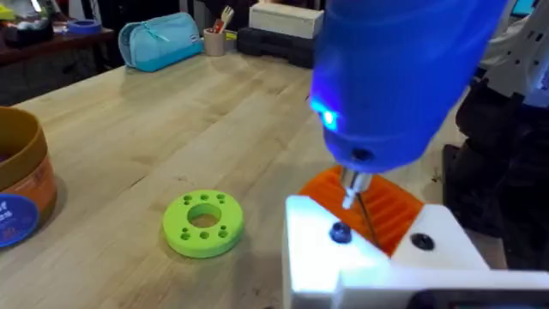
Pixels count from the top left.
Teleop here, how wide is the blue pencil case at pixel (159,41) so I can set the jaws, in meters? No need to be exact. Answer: Somewhere near 0.11 m.
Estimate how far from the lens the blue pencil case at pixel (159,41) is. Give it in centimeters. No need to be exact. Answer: It's 71 cm away.
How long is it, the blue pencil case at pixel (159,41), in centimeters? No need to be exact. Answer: Estimated 20 cm.
